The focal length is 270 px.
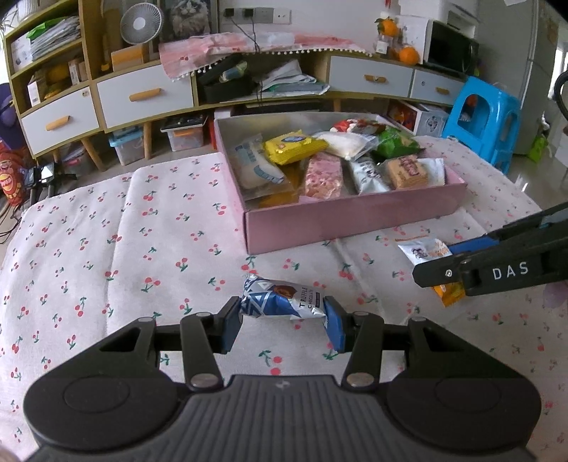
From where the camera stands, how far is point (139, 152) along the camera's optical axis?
2.750ft

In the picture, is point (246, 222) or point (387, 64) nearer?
point (246, 222)

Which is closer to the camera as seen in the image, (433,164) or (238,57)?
(433,164)

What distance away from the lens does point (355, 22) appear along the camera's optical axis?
0.822m

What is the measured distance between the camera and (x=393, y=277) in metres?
0.176

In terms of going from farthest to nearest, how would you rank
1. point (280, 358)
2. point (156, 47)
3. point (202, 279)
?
point (156, 47), point (202, 279), point (280, 358)

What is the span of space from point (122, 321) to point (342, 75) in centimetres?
99.5

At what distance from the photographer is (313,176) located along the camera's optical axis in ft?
0.696

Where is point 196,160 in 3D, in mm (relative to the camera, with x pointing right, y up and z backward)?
(-95, 91, -277)

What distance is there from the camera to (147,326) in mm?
84

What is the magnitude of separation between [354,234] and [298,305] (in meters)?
0.098

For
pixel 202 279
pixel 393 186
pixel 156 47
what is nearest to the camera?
pixel 202 279

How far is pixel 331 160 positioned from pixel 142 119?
77.1 cm

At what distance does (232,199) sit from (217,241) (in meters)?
0.037

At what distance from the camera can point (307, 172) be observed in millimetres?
221

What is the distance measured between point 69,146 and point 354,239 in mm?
1044

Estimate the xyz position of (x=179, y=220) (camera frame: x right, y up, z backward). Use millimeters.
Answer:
(-85, 18, -208)

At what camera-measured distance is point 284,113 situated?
0.927 feet

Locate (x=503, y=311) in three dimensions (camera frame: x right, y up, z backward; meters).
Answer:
(0.179, -0.056, -0.152)

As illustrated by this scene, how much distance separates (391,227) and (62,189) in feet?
3.519

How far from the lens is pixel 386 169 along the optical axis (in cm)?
23.5

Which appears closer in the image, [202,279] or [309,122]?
[202,279]

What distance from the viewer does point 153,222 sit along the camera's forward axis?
20.6cm
